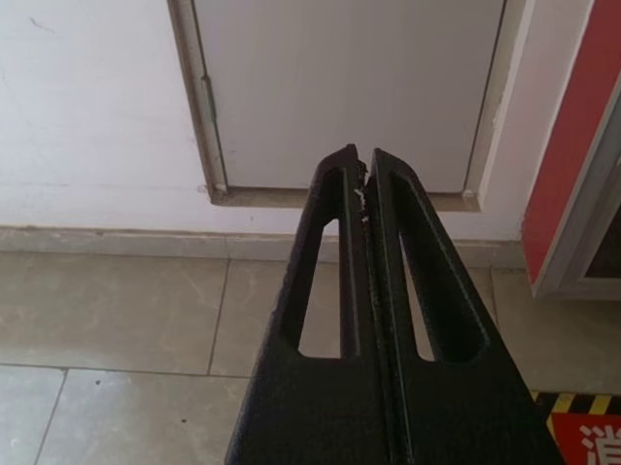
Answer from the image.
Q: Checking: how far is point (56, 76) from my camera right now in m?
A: 1.10 m.
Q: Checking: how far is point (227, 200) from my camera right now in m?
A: 1.35 m.
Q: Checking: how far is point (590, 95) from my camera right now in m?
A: 0.94 m.
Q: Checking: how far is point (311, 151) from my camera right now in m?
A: 1.26 m.
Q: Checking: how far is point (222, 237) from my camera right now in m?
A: 1.43 m.
